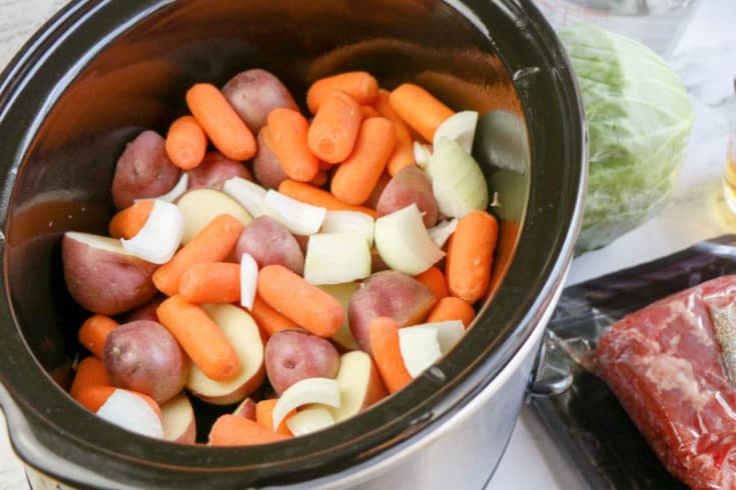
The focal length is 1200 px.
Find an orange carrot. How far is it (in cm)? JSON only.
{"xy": [318, 197], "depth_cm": 70.9}
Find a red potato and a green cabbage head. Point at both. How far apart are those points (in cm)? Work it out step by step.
Red potato: at (243, 351), depth ≈ 65.5 cm
Green cabbage head: at (626, 130), depth ≈ 75.8 cm
Gap in the image plane ≈ 26.6 cm
Depth gap = 75.8 - 65.5 = 10.3 cm
Total distance = √(gap in the image plane² + depth gap²) = √(26.6² + 10.3²) = 28.5 cm
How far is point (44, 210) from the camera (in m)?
0.665
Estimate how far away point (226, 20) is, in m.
0.721
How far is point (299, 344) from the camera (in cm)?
62.8
